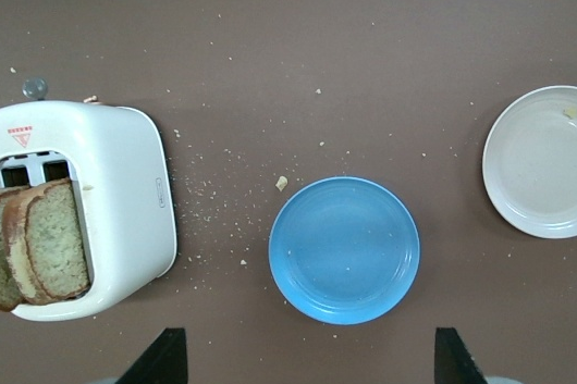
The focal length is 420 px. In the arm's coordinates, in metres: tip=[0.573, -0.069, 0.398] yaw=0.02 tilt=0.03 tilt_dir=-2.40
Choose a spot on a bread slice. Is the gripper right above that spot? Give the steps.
Bread slice: at (41, 227)
Where the gripper would land: (338, 192)
Gap right in the image ≈ -0.256 m
Gap up in the image ≈ 0.000 m
Image right, in the arm's axes = (cos(yaw), sin(yaw)) = (cos(0.02), sin(0.02)) = (1.000, 0.020)
Image up, in the arm's axes = (-sin(yaw), cos(yaw)) = (-0.020, 1.000)
Move = gap right × image right + gap up × image up = -0.256 × (1.000, 0.020) + 0.000 × (-0.020, 1.000) = (-0.256, -0.005) m
New position = tip + move = (0.573, -0.069) + (-0.256, -0.005) = (0.317, -0.074) m
Distance to move = √((-0.256)² + (-0.005)²) = 0.256 m
Lined up (within 0.02 m)? 0.256 ≥ 0.02, so no
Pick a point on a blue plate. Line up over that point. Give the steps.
Blue plate: at (343, 237)
Where the gripper would land: (338, 192)
Gap right in the image ≈ 0.006 m
Gap up in the image ≈ -0.062 m
Image right, in the arm's axes = (cos(yaw), sin(yaw)) = (cos(0.02), sin(0.02)) = (1.000, 0.020)
Image up, in the arm's axes = (-sin(yaw), cos(yaw)) = (-0.020, 1.000)
Move = gap right × image right + gap up × image up = 0.006 × (1.000, 0.020) + (-0.062) × (-0.020, 1.000) = (0.007, -0.062) m
New position = tip + move = (0.573, -0.069) + (0.007, -0.062) = (0.580, -0.131) m
Distance to move = √(0.007² + (-0.062)²) = 0.062 m
Already lined up (within 0.02 m)? 0.062 ≥ 0.02, so no
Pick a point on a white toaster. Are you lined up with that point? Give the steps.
White toaster: at (101, 146)
Where the gripper would land: (338, 192)
Gap right in the image ≈ -0.233 m
Gap up in the image ≈ 0.070 m
Image right, in the arm's axes = (cos(yaw), sin(yaw)) = (cos(0.02), sin(0.02)) = (1.000, 0.020)
Image up, in the arm's axes = (-sin(yaw), cos(yaw)) = (-0.020, 1.000)
Move = gap right × image right + gap up × image up = -0.233 × (1.000, 0.020) + 0.070 × (-0.020, 1.000) = (-0.234, 0.065) m
New position = tip + move = (0.573, -0.069) + (-0.234, 0.065) = (0.339, -0.004) m
Distance to move = √((-0.234)² + 0.065²) = 0.243 m
Lined up (within 0.02 m)? 0.243 ≥ 0.02, so no
